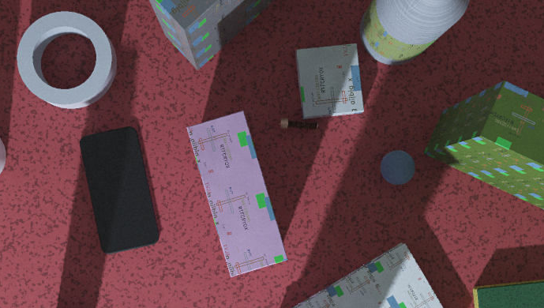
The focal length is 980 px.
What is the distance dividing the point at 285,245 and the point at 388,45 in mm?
282

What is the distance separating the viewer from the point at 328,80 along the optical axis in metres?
1.206

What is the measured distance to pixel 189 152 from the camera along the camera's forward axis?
1.224m

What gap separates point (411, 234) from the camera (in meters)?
1.226

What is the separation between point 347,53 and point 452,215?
244mm

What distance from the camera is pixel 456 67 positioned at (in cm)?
123.9

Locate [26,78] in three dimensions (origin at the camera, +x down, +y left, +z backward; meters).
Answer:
(-0.090, 0.294, -1.175)

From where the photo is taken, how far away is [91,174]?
1.210 meters

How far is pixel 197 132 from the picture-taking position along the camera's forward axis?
3.315 ft

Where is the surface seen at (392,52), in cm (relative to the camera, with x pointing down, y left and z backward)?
(-12.0, -14.2, -115.4)

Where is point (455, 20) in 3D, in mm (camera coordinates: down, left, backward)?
(-137, -188, -1003)

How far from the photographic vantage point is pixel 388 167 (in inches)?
46.94

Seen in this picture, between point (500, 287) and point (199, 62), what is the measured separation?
0.459 metres

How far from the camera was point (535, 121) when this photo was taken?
937 millimetres

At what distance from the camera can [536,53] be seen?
1243 mm
